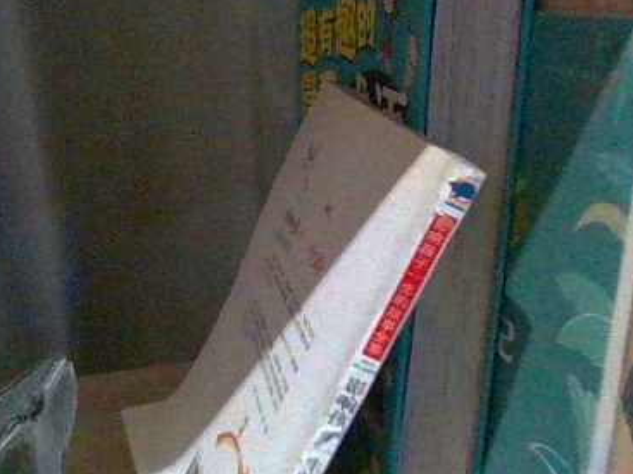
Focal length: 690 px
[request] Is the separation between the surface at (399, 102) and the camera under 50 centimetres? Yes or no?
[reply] Yes.
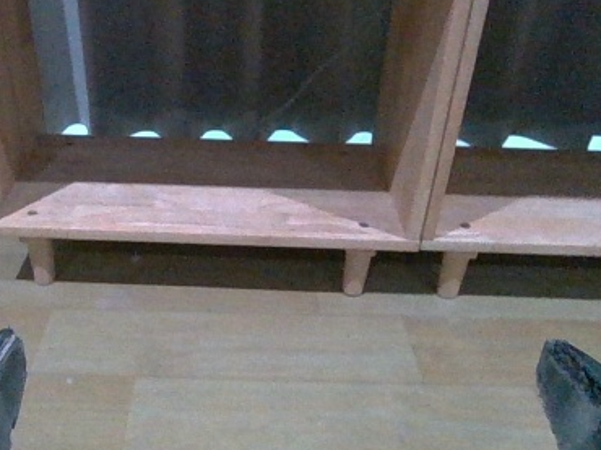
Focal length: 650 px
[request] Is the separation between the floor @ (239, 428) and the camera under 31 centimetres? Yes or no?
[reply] No.
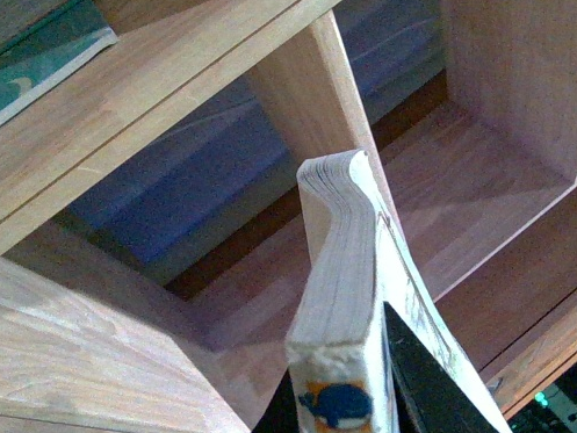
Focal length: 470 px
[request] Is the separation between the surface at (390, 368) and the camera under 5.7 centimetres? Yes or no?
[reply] No.
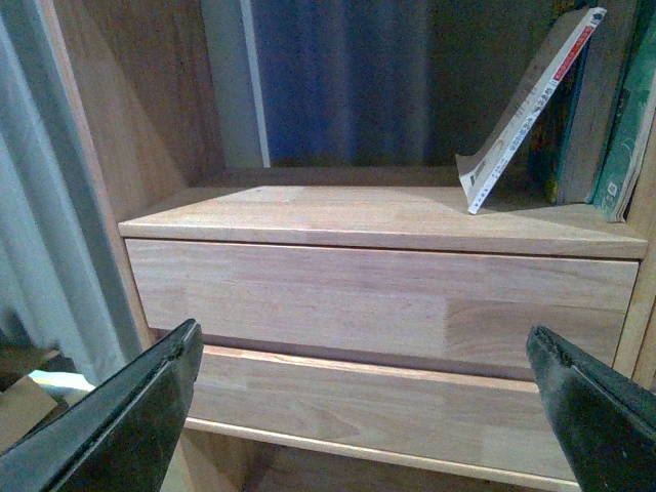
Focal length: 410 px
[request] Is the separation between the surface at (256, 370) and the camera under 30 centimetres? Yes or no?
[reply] No.
